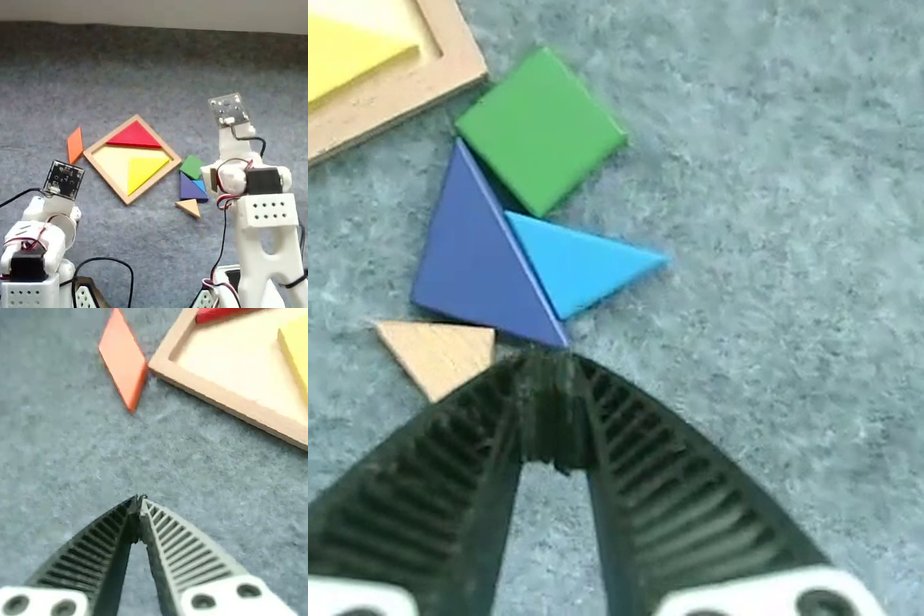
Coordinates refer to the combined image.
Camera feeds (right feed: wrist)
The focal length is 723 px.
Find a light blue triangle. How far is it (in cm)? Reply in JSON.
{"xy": [580, 263], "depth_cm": 19.8}
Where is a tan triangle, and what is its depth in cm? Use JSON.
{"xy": [437, 352], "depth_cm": 19.7}
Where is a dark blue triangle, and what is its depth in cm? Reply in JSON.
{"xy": [474, 256], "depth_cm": 19.8}
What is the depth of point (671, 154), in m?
0.210
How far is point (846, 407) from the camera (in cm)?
20.9
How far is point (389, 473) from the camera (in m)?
0.091
